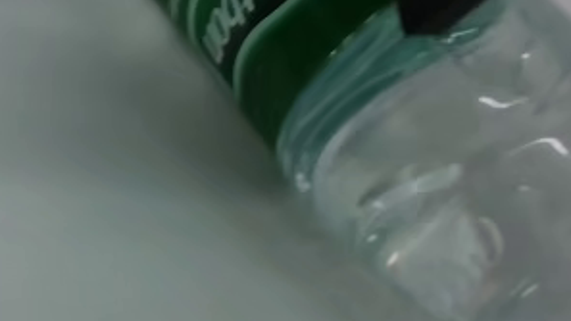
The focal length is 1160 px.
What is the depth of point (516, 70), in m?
0.206
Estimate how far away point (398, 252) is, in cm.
21.2
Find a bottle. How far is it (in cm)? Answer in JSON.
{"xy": [479, 164], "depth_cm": 20.3}
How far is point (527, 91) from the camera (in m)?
0.204
